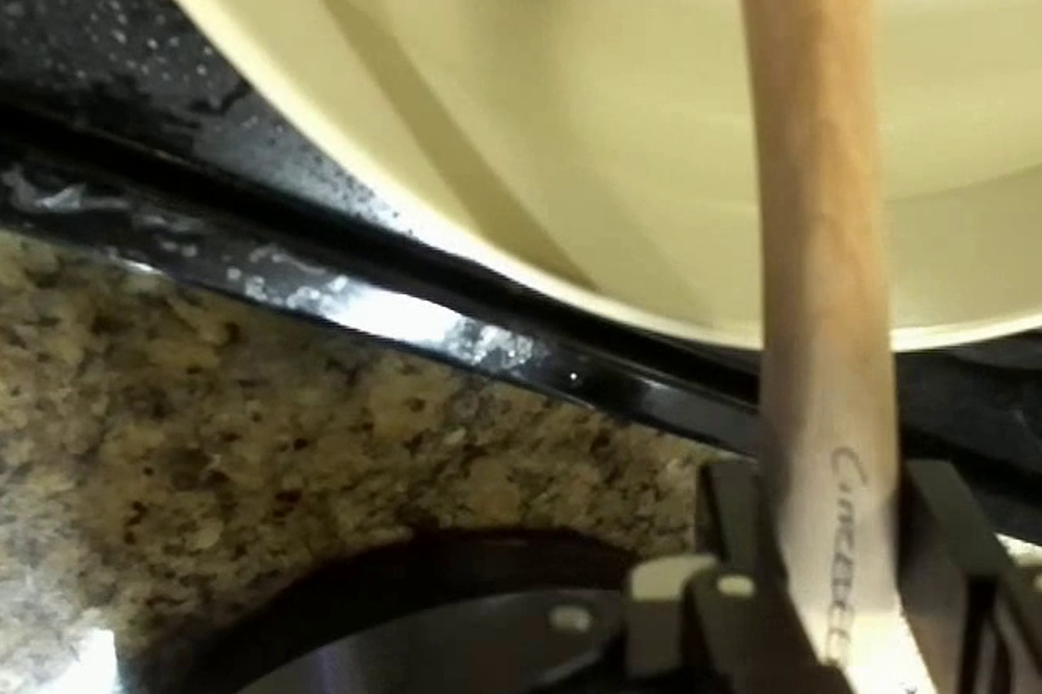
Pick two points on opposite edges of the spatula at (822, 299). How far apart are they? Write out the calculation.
True span ≈ 1.7 cm
Endpoints: (764, 304), (888, 295)
Span in pixels = √((888 − 764)² + (304 − 295)²) = 124 px
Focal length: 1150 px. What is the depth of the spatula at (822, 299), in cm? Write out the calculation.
Distance from the camera = focal length × true span / span in pixels = 1150 × 1.7 / 124 = 15.8 cm
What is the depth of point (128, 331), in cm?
29.5
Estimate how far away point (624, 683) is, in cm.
11.9
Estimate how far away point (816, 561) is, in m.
0.16
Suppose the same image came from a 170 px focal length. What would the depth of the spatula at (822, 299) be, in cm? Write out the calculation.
Distance from the camera = focal length × true span / span in pixels = 170 × 1.7 / 124 = 2.3 cm
